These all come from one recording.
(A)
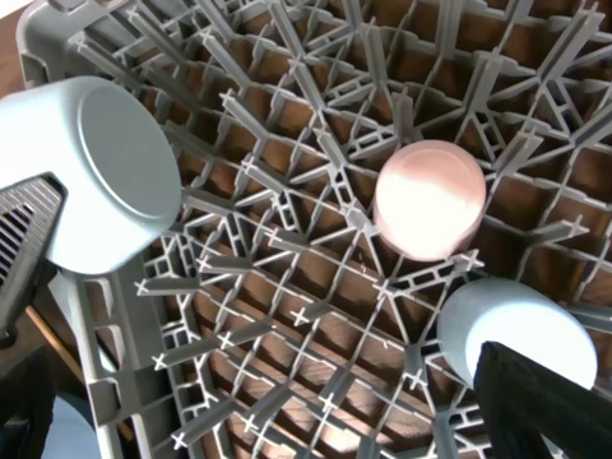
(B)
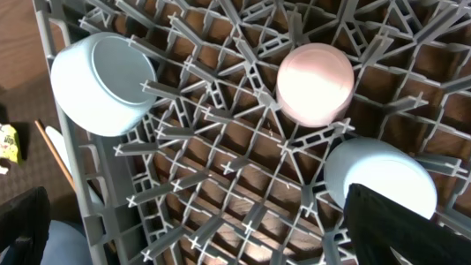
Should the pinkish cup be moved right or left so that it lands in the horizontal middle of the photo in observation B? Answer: left
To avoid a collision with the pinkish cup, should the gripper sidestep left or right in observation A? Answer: left
